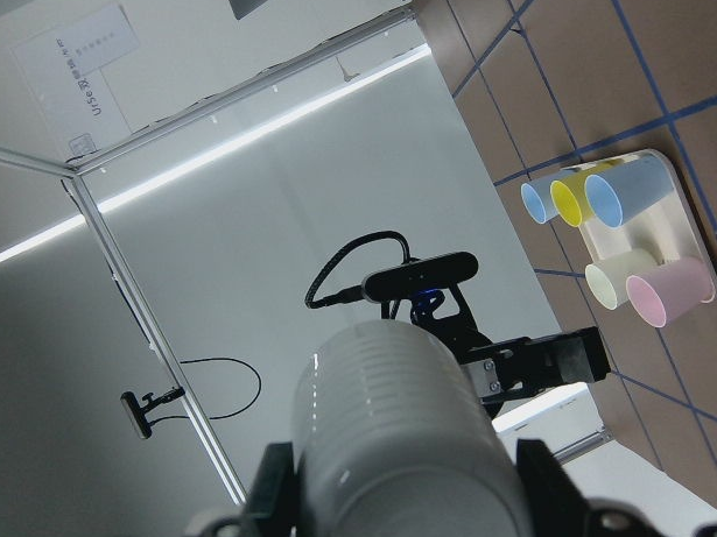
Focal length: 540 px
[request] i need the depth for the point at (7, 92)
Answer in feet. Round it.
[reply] The depth is 8 feet.
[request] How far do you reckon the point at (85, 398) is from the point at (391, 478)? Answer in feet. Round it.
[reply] It comes to 9 feet.
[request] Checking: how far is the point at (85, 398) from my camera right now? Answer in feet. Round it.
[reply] I'd say 8 feet.
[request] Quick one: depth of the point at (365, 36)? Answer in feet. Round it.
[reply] It's 4 feet away.
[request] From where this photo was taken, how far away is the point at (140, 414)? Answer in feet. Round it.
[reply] 4 feet from the camera.
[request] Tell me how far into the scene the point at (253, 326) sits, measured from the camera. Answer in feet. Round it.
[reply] The camera is 8 feet from the point at (253, 326).
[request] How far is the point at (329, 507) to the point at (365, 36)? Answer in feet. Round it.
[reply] The distance is about 5 feet.
